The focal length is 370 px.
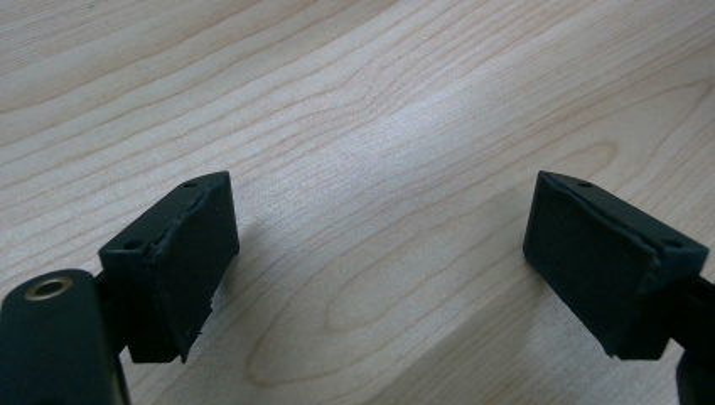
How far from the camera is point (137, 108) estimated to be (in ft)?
0.392

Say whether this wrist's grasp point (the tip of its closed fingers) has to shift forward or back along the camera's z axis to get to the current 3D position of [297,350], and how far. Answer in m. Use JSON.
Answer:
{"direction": "back", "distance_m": 0.019}

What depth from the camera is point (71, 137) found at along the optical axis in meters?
0.115

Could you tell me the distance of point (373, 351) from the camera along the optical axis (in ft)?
0.306

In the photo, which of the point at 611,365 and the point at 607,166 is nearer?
the point at 611,365

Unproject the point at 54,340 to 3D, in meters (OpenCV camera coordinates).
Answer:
(-0.040, 0.018, 0.048)

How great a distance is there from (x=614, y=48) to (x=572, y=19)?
19 millimetres

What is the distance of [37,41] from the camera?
130 millimetres

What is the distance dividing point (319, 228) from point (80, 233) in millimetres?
68

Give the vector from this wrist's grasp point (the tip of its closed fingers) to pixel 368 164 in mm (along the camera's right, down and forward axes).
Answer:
(-7, -18, 1)

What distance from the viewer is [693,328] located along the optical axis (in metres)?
0.060

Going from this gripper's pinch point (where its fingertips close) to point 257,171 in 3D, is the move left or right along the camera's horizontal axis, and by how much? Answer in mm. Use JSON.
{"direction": "left", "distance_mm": 41}

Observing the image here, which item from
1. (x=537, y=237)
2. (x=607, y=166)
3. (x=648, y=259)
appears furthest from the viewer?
(x=607, y=166)

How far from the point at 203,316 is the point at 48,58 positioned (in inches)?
4.70

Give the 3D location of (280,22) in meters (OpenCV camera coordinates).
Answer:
(-0.028, -0.067, 0.136)

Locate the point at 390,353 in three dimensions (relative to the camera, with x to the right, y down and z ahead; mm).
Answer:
(9, 39, 93)

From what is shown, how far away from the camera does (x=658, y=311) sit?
6.4 cm

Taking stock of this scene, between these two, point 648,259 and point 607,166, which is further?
point 607,166

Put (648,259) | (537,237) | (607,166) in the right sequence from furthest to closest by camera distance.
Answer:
(607,166) > (537,237) > (648,259)

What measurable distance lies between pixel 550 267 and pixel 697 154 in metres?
0.075

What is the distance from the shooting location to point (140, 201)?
10.7 centimetres

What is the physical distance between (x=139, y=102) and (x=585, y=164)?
0.146m

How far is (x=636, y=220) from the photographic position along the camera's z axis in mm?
68

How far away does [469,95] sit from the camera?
0.406 feet

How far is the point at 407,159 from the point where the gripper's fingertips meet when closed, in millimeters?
21

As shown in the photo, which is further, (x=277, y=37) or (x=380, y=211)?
(x=277, y=37)

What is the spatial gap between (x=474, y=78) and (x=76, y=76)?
13.7cm
